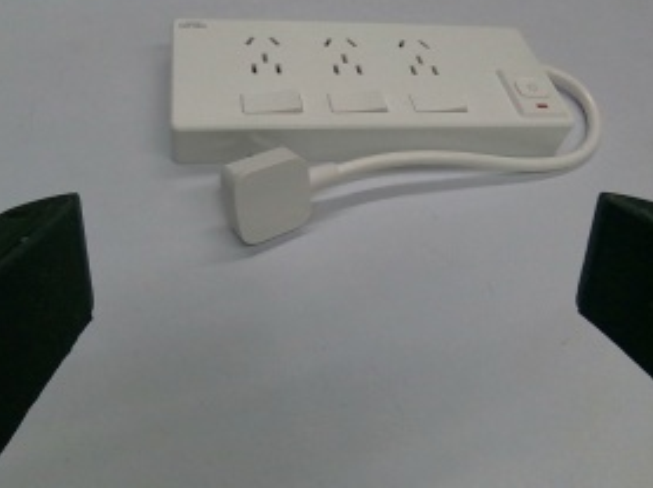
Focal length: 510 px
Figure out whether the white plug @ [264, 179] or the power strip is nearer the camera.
white plug
